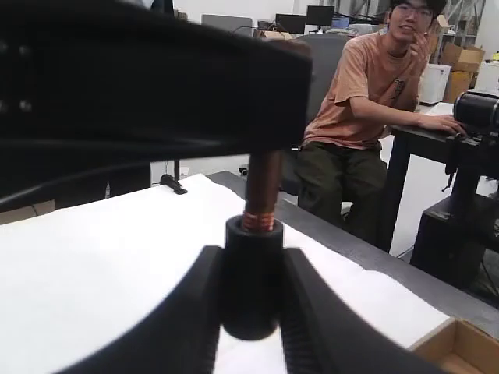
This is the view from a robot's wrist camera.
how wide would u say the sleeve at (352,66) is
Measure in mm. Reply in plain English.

It's about 113 millimeters across.

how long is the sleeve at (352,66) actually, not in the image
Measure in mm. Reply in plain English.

219 millimeters end to end.

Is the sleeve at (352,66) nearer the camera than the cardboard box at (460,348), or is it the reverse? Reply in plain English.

The cardboard box is closest.

